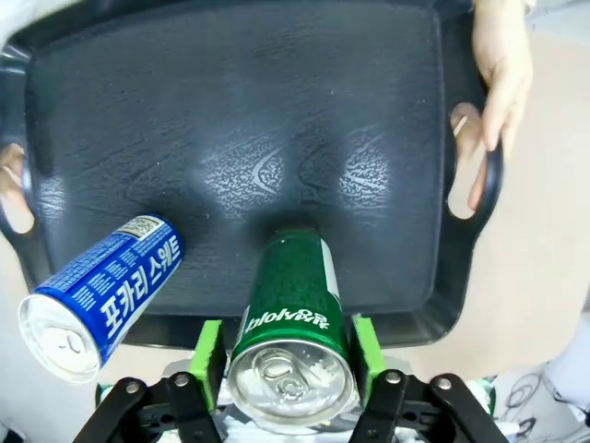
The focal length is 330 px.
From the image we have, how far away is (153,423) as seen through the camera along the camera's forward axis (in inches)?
3.59

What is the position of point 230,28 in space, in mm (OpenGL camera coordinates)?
(-50, 152, -218)

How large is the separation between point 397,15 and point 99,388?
1.01 metres

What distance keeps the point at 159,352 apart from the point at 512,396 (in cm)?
220.0

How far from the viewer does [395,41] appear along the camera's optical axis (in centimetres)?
22.1

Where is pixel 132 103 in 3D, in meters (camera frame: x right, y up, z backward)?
(-0.131, 0.101, -0.234)

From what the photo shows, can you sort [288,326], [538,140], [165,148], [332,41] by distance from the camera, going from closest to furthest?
[288,326], [332,41], [165,148], [538,140]

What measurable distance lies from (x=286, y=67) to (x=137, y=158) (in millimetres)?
137

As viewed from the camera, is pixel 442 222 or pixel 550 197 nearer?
pixel 442 222

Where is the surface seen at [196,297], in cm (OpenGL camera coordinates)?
(-8.9, -6.0, -28.8)

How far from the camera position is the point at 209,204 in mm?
261

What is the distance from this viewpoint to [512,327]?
19.26 inches

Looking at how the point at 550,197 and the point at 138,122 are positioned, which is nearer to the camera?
the point at 138,122

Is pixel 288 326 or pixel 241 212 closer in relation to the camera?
pixel 288 326

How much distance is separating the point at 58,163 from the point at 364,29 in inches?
11.11

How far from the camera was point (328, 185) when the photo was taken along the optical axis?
25.7cm

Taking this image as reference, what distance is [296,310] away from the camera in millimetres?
136

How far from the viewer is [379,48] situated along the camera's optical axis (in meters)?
0.22

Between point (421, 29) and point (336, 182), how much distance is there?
142 millimetres

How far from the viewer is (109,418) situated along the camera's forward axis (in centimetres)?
7.9

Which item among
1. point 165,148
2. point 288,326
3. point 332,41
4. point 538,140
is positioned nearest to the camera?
point 288,326

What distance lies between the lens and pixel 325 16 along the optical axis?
215 millimetres

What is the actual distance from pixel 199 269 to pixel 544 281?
54.0cm
